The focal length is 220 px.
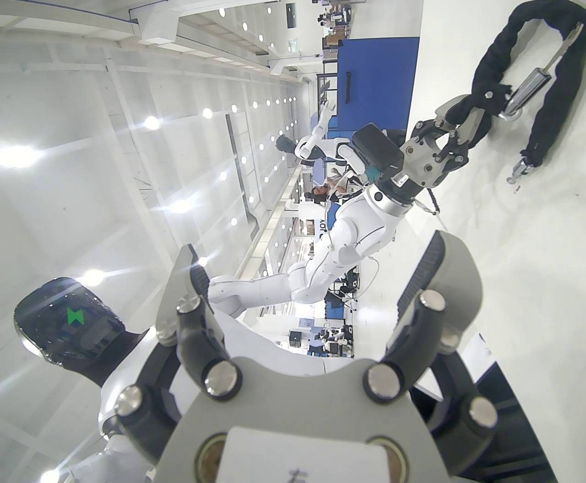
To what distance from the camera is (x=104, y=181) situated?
112.22 inches

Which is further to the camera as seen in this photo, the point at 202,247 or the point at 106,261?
the point at 202,247

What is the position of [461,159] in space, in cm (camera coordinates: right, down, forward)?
(20.9, -9.2, 27.4)

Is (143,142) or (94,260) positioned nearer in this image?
(94,260)

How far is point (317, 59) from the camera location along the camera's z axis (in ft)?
18.89

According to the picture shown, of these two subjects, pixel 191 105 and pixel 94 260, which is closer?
pixel 94 260

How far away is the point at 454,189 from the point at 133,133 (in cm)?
420.8

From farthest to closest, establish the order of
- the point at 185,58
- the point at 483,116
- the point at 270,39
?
the point at 270,39
the point at 185,58
the point at 483,116

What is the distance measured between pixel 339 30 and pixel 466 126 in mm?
6428

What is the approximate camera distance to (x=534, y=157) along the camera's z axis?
8.58 inches

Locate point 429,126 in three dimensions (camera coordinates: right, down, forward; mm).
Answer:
(181, -144, 296)

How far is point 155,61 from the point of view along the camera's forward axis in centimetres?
346.5

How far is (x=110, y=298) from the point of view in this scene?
2949 mm

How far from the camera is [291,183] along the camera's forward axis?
6.80m

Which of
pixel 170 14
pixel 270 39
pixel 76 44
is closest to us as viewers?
pixel 76 44

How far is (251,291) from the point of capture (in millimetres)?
651

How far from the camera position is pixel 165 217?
12.432 feet

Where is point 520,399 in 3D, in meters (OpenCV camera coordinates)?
(0.255, 0.193, 0.225)

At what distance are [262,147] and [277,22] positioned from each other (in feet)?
11.10

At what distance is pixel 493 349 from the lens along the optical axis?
0.920 ft

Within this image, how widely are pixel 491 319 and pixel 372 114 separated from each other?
1119mm

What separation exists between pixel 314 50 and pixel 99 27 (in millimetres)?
5224

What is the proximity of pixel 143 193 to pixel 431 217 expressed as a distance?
411.6 cm
